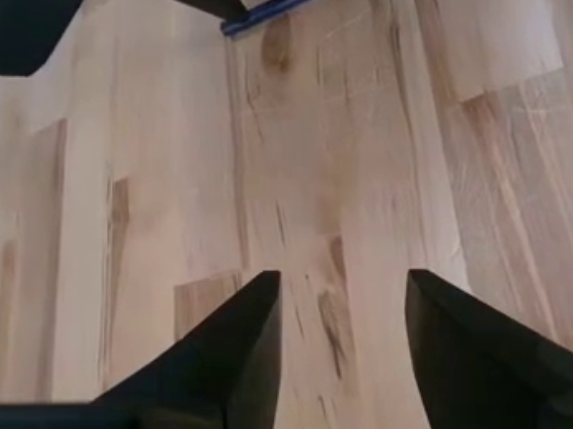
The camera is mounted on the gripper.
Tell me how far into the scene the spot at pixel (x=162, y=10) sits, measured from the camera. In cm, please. 30.1
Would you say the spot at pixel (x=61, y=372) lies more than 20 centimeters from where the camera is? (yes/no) Yes.
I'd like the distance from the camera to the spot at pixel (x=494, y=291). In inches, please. 6.7
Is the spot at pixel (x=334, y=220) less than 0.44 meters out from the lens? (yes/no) Yes.
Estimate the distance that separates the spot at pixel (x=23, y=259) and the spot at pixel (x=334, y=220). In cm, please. 21.0
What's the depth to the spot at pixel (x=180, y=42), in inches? 11.2
